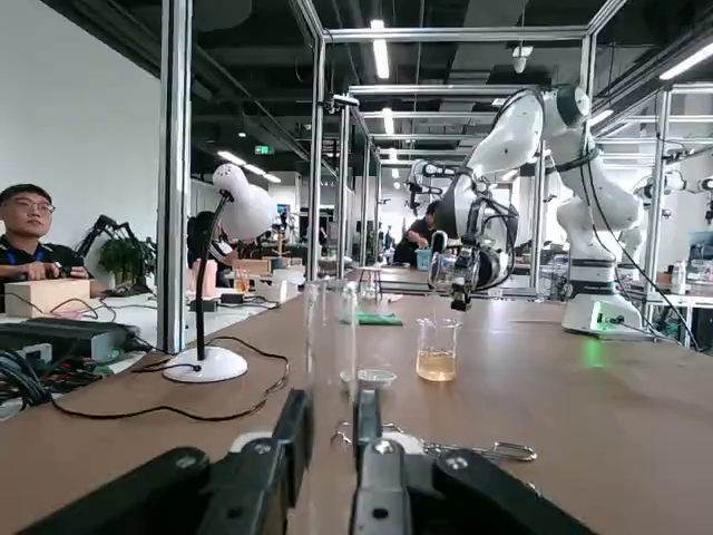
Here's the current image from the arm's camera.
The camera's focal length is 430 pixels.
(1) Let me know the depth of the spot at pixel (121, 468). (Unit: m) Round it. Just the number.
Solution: 0.43
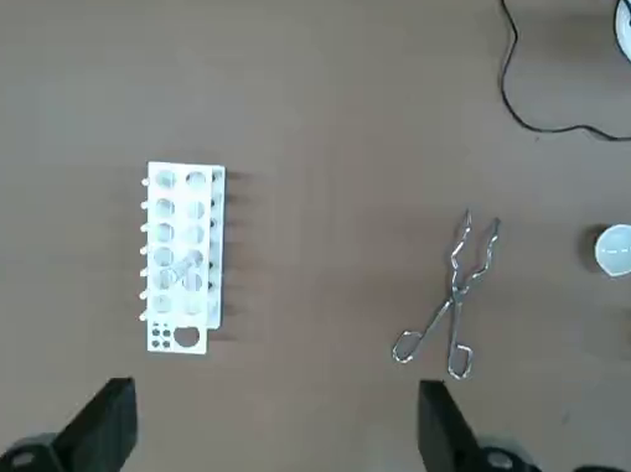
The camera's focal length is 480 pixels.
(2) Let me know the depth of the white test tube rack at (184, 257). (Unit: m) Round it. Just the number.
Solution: 0.55
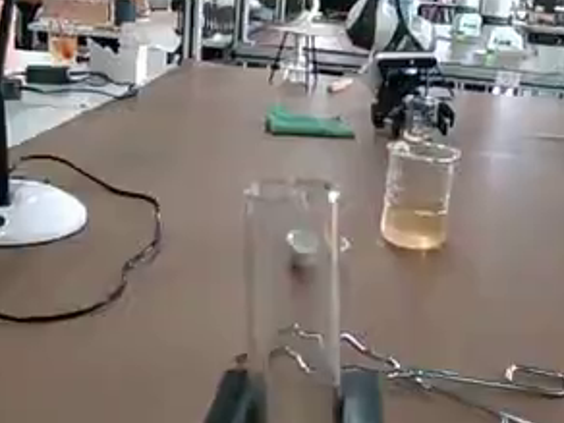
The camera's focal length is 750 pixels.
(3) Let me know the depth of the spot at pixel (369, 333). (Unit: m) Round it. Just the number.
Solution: 0.58
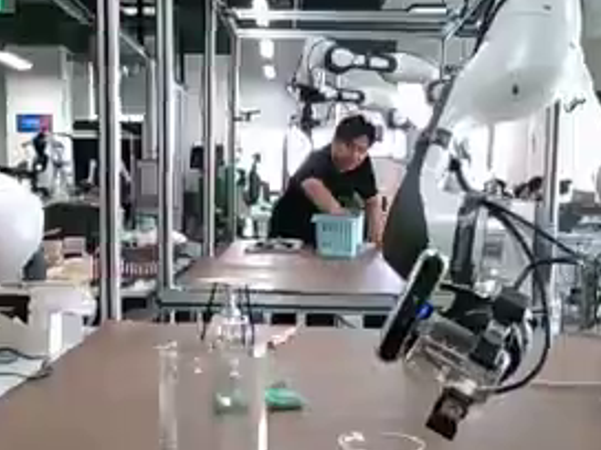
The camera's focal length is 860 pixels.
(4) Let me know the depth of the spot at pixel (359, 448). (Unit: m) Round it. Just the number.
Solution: 0.77
